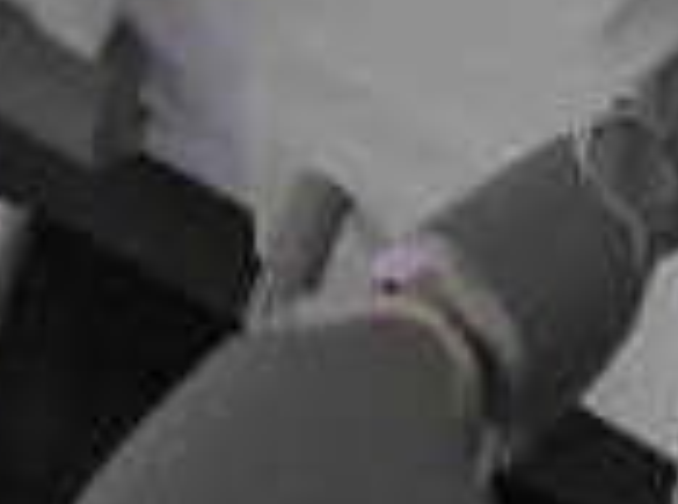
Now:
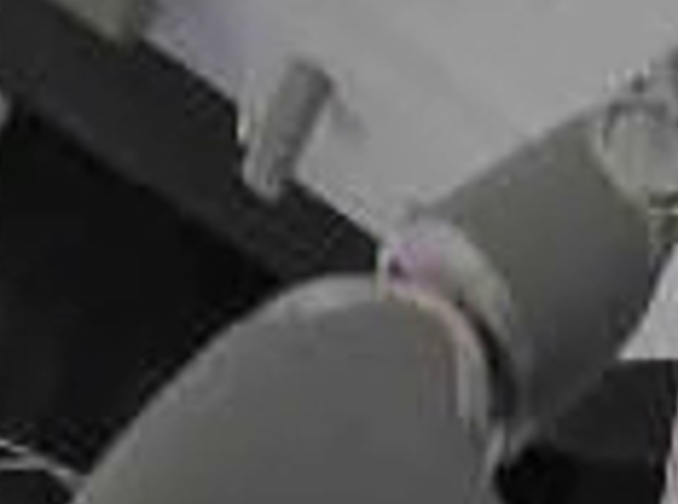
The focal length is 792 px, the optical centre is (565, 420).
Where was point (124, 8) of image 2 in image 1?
[98, 125]
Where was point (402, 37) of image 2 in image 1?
[438, 138]
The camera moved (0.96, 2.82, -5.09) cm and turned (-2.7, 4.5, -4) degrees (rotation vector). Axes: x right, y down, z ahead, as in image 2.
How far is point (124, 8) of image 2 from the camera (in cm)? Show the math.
Same point in image 1: (98, 125)
Lens distortion: too large to triangulate
Depth by eye ≈ 22.9 cm
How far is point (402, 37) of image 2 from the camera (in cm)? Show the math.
Same point in image 1: (438, 138)
Lens distortion: too large to triangulate
Depth by eye ≈ 21.3 cm
